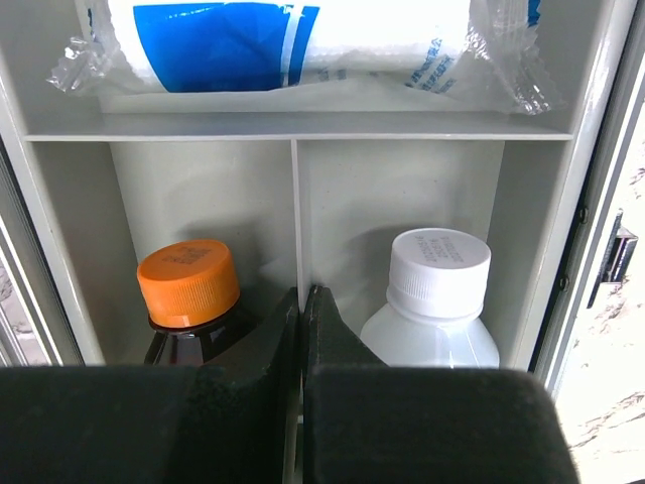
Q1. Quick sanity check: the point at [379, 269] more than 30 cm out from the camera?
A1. No.

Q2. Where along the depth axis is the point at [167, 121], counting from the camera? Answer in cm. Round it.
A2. Roughly 14 cm.

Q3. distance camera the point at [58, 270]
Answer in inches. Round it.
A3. Roughly 6 in.

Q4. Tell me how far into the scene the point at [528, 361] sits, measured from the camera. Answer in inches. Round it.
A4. Roughly 6 in.

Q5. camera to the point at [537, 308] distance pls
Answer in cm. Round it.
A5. Roughly 15 cm.

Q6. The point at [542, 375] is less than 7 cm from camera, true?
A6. No.

